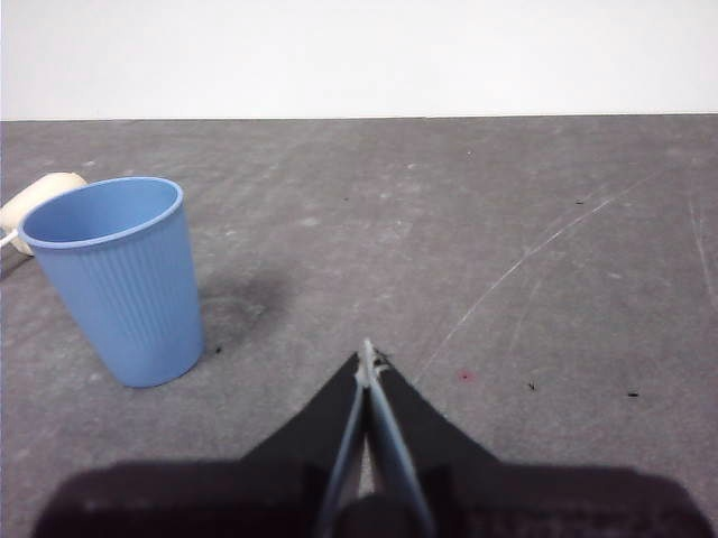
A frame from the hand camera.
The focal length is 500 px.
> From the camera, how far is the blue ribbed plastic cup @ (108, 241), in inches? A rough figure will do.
Around 10 in
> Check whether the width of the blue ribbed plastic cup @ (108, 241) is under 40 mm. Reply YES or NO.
NO
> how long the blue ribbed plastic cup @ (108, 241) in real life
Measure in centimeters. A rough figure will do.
Around 12 cm
